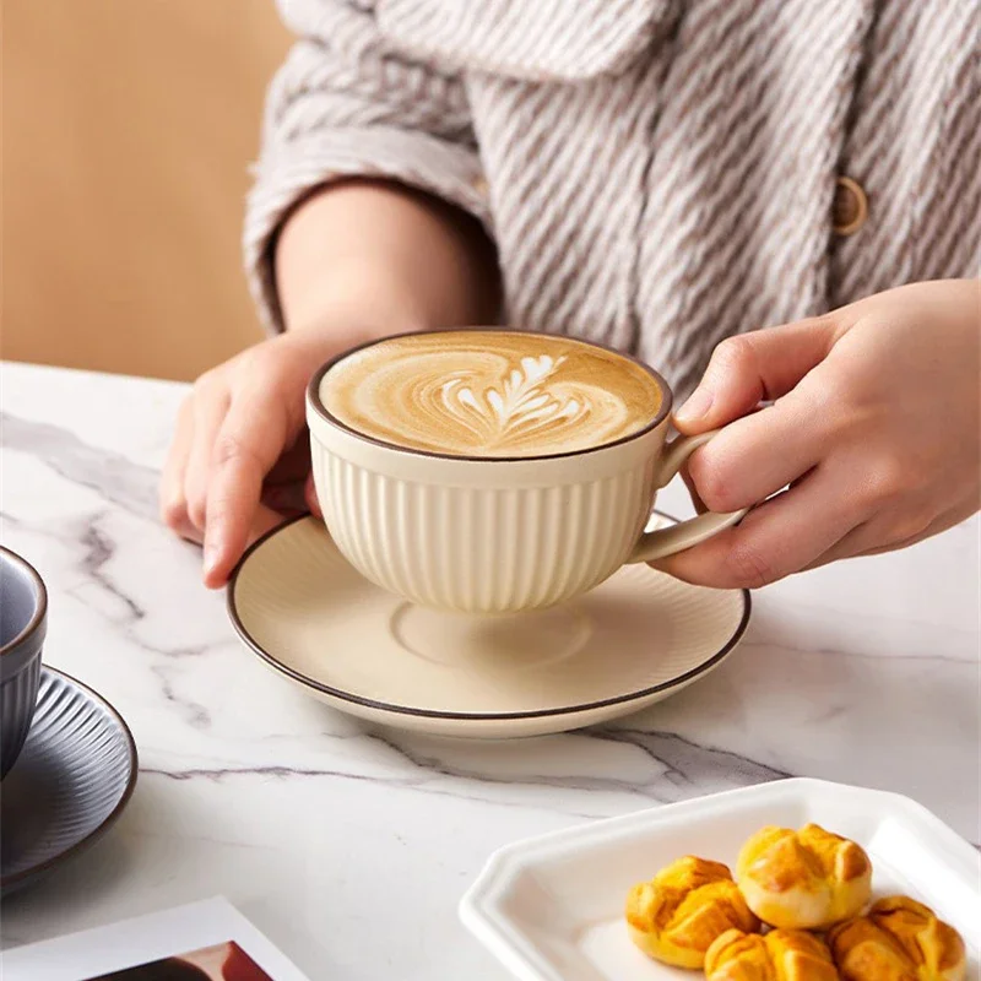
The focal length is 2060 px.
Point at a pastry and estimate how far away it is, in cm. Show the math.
Pixel: (686, 911)
Edge pixels: (630, 932), (738, 892)
Span in pixels = √((738 - 630)² + (932 - 892)²) = 115 px
Actual span ≈ 2.8 cm
Distance from the camera = focal length · actual span / span in pixels = 2060 · 2.8 / 115 = 50.2 cm
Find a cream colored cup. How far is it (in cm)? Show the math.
Pixel: (498, 514)
Edge pixels: (321, 507), (737, 518)
Span in pixels = √((737 - 321)² + (518 - 507)²) = 416 px
Actual span ≈ 11.6 cm
Distance from the camera = focal length · actual span / span in pixels = 2060 · 11.6 / 416 = 57.4 cm
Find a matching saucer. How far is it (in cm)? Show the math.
Pixel: (475, 651)
Edge pixels: (232, 622), (717, 662)
Span in pixels = √((717 - 232)² + (662 - 622)²) = 487 px
Actual span ≈ 14.6 cm
Distance from the camera = focal length · actual span / span in pixels = 2060 · 14.6 / 487 = 61.8 cm
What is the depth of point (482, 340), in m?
0.629
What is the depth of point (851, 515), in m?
0.609
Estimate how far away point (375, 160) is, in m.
0.861
